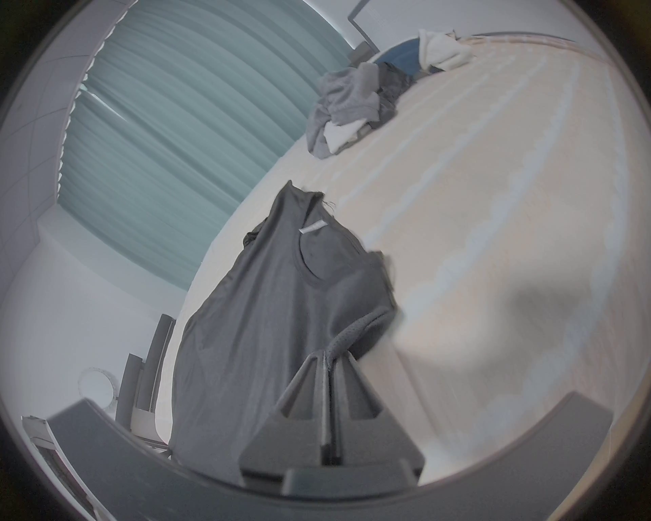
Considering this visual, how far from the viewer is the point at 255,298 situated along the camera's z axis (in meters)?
0.230

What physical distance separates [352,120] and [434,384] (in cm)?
37.1

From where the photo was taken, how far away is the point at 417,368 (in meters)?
0.081

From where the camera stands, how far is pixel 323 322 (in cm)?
13.1

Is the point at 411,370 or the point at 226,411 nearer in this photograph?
the point at 411,370

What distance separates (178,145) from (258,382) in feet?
6.303

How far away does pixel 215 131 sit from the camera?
113.1cm

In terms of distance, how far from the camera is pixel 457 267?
3.63 inches

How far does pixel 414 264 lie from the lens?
4.51 inches

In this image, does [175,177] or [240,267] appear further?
[175,177]

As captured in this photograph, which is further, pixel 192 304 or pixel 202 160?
pixel 202 160

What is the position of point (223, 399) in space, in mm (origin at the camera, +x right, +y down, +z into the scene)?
(-126, 171, 163)

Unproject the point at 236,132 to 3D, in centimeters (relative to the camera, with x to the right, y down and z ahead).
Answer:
(-74.9, -107.6, 118.9)

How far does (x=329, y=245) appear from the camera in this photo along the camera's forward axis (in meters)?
0.178

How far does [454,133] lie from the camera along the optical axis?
0.458 feet

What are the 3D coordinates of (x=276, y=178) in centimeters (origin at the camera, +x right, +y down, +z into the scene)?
(-19.6, -33.6, 66.9)

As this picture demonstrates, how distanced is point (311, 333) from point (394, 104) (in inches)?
17.93

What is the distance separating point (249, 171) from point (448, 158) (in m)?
1.696

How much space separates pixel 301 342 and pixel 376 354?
63 millimetres

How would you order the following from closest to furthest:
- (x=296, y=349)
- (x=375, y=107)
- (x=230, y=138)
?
(x=296, y=349), (x=375, y=107), (x=230, y=138)

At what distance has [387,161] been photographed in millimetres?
199

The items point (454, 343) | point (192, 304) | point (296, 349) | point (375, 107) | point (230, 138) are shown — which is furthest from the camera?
point (230, 138)

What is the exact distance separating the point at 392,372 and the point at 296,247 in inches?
6.82
